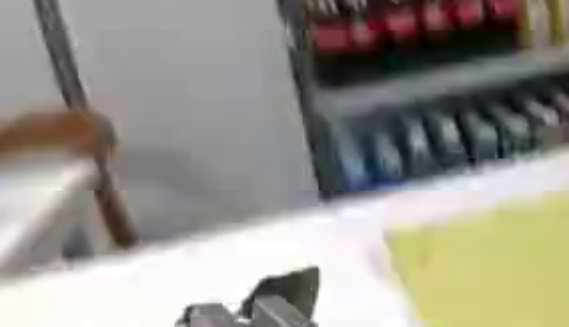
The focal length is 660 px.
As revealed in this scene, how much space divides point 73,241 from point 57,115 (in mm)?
755

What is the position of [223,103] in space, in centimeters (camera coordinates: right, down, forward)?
(-16.4, -17.3, 194.5)

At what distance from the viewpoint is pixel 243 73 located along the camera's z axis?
6.262ft

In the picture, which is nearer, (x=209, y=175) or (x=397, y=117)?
(x=397, y=117)

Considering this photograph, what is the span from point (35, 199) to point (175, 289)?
1.390 feet

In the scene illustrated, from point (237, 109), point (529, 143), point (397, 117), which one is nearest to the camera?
point (529, 143)

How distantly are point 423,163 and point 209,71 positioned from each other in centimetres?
77.3

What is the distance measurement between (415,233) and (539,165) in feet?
0.54

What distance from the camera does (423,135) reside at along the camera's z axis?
4.743 ft

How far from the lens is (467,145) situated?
4.694 ft

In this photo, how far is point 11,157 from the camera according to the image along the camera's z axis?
1736mm

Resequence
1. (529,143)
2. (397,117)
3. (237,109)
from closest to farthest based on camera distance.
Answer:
(529,143) < (397,117) < (237,109)

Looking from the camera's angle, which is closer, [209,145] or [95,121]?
[95,121]

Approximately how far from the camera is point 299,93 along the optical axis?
1.26m

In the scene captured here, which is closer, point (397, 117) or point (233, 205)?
point (397, 117)

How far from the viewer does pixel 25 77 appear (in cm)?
196.4

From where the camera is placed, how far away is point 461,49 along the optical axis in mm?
1365

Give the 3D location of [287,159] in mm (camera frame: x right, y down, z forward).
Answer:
(17, -14, 1984)

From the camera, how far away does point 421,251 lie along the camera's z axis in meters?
0.52

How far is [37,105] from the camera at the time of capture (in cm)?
198.6

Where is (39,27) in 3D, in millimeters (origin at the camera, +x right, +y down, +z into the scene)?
(-645, -371, 1918)

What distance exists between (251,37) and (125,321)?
1.40 metres

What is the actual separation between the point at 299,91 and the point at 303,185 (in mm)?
773
